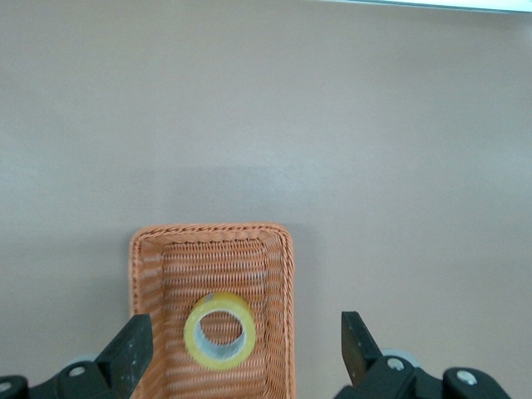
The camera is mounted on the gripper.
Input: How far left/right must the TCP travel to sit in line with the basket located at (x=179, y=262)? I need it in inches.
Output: 5.1 inches to the left
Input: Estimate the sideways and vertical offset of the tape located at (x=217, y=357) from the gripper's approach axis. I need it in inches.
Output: 2.6 inches to the left; 8.8 inches down
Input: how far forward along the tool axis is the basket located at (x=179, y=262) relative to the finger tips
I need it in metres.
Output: 0.358 metres
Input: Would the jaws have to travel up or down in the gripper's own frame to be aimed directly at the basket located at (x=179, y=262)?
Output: down
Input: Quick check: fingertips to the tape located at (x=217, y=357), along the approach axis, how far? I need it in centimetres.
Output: 31.7 centimetres
